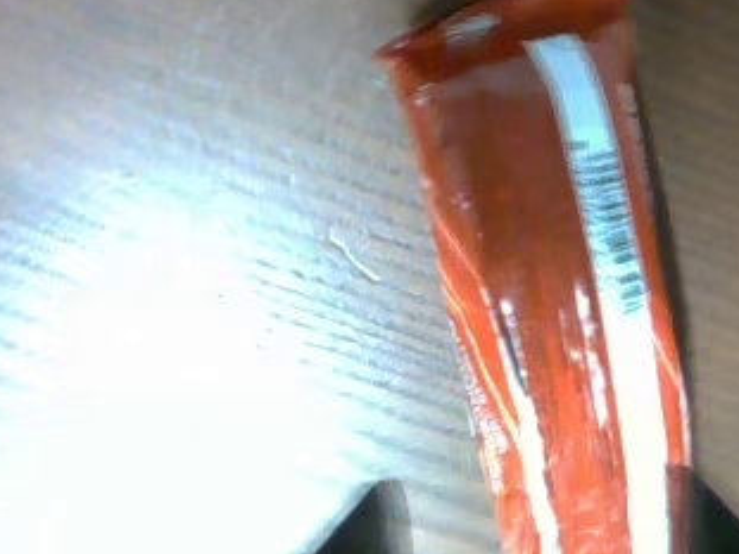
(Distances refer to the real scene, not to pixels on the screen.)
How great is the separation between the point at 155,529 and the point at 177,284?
60 mm

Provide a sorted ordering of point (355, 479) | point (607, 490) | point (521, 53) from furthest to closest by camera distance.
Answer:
point (355, 479) > point (607, 490) > point (521, 53)

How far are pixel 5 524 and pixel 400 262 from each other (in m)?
0.106

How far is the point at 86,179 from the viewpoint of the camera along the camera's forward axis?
0.163m

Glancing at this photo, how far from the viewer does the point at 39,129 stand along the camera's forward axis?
0.526 ft

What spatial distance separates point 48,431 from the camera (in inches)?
7.14

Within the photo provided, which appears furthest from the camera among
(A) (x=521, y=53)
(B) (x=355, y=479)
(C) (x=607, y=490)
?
(B) (x=355, y=479)

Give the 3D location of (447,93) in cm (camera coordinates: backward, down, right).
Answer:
(-13.7, -3.3, 1.4)

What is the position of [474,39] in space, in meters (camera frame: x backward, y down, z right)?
(-0.139, -0.043, 0.019)

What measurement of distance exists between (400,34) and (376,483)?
10.0cm

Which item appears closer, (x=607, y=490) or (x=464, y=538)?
(x=607, y=490)

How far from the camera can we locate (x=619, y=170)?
0.137 m

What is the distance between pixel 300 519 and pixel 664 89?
12.6cm

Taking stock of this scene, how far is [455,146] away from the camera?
0.453ft

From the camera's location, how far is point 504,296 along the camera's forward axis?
0.471 feet

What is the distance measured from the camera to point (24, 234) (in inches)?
6.59

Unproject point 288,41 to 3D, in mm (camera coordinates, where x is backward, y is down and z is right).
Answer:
(-152, -45, -15)

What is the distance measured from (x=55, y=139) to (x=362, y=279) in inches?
2.54

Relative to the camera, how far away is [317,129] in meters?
0.157

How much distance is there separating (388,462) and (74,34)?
0.357 ft

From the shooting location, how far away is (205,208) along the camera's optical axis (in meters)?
0.164

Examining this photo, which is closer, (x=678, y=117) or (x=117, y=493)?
(x=678, y=117)

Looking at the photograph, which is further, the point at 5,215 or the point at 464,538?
the point at 464,538
